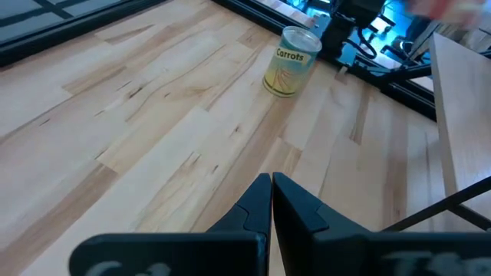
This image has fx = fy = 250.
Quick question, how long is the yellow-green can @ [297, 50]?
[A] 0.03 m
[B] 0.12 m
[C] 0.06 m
B
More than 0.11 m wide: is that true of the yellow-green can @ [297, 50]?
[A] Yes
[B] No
B
